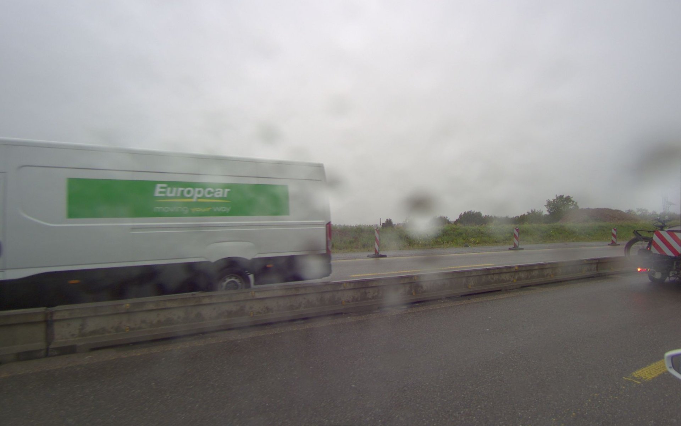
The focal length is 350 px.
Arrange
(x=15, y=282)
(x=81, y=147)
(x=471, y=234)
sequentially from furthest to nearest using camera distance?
(x=471, y=234) > (x=81, y=147) > (x=15, y=282)

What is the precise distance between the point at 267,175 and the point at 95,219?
2.69 metres

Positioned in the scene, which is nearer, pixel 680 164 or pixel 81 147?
pixel 81 147

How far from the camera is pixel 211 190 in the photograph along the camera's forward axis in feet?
19.3

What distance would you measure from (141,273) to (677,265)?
9979mm

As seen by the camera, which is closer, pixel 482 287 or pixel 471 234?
pixel 482 287

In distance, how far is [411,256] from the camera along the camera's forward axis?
46.4 feet

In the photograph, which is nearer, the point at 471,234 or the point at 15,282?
the point at 15,282

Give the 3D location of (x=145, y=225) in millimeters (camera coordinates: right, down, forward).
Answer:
(-3017, 144, 5340)

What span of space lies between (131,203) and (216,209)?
48.3 inches

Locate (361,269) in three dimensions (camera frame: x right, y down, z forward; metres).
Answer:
(0.38, 1.06, 7.12)

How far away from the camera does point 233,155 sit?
20.2 ft

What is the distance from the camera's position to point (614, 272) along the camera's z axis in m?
7.73

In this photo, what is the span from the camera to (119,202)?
5.20m

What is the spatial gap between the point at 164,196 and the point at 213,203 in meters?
0.74

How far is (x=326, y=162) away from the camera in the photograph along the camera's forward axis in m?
6.97

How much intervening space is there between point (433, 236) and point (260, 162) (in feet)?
74.3

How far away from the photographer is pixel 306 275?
662 cm

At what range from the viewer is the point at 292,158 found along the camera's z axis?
6.71m

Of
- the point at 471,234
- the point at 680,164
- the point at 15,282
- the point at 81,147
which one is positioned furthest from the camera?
the point at 471,234

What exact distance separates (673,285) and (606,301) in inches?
46.4

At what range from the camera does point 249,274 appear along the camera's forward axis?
6078 mm

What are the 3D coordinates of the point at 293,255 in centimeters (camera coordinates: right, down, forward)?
(-93, 72, 658)
